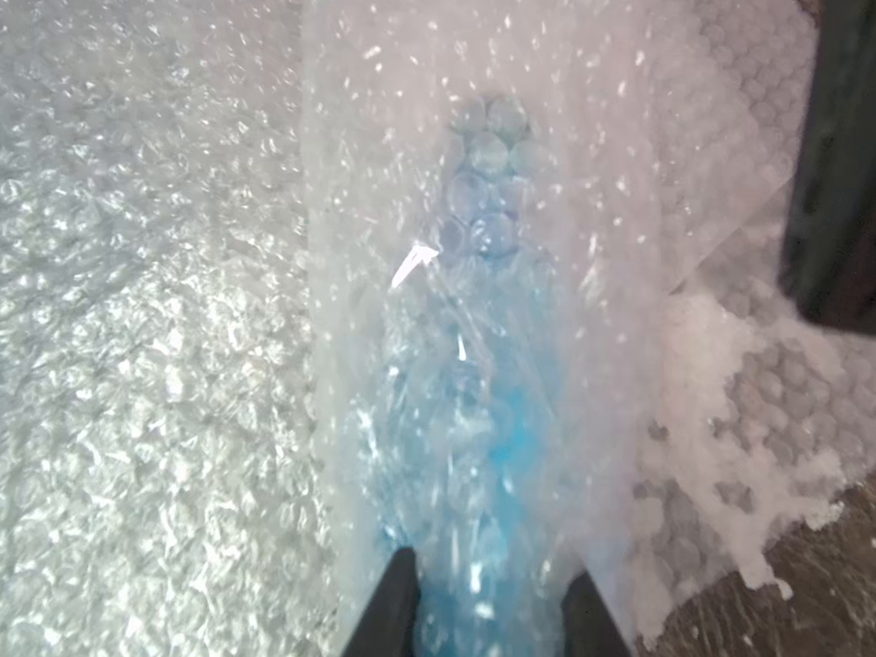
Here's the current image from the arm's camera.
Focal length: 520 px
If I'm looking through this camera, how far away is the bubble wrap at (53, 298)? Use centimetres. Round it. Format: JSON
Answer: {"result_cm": 15}
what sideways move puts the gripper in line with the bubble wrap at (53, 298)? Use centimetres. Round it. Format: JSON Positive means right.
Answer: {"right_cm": -13}
